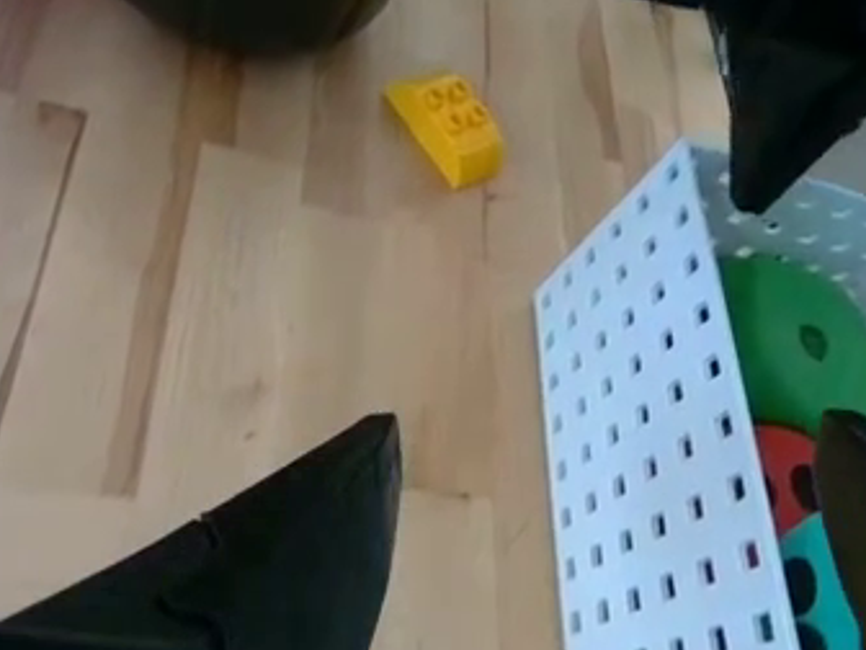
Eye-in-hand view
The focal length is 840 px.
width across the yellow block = 3.7 cm.
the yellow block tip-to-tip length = 5.7 cm.
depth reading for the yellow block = 40.3 cm.
